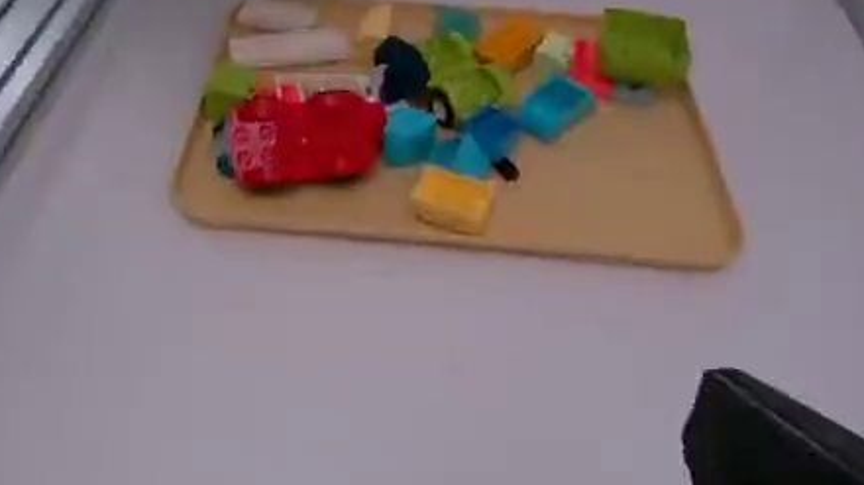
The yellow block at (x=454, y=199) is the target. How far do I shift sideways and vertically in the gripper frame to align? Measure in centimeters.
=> Move the gripper 8 centimeters right and 18 centimeters down.
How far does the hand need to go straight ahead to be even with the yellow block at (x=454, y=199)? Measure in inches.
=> The yellow block at (x=454, y=199) is 14 inches ahead.
